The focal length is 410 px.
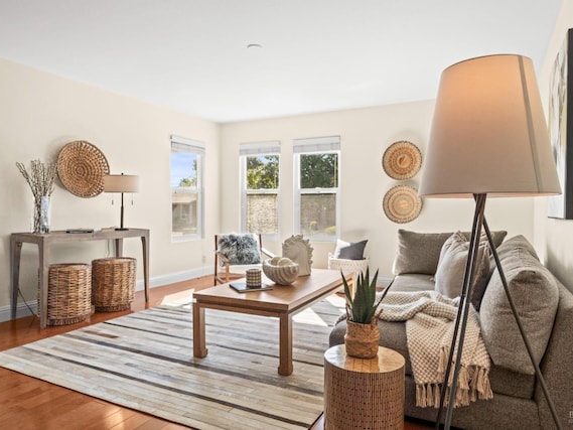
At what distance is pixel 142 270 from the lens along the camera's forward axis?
5023mm

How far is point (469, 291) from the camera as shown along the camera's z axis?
4.68 ft

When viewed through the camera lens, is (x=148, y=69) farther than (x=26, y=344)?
Yes

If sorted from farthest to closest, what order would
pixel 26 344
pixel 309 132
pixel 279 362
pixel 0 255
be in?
pixel 309 132
pixel 0 255
pixel 26 344
pixel 279 362

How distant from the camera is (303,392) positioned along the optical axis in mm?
2284

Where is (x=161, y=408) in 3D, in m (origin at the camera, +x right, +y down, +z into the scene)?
(-0.65, 1.00, 2.10)

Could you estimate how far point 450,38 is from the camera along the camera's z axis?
3216 millimetres

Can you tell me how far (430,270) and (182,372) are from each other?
2443mm

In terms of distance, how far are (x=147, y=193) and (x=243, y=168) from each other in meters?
1.68

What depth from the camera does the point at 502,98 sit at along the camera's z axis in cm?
127

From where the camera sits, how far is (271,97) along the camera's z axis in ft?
16.0

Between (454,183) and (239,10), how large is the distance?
210cm

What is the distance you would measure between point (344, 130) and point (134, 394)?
425cm

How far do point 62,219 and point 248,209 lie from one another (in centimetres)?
275

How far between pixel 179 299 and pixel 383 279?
2.56 m

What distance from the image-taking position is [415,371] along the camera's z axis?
1842 millimetres

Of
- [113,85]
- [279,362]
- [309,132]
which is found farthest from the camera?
[309,132]

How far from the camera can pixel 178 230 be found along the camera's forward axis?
18.7 ft

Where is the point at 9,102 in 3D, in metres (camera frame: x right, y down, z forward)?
(-2.54, -1.03, 3.70)

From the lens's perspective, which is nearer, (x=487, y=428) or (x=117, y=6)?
(x=487, y=428)

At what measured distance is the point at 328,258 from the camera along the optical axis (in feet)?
18.0

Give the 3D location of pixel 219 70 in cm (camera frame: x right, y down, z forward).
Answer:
(-65, -139, 392)

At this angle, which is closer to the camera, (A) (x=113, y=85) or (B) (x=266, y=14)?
(B) (x=266, y=14)
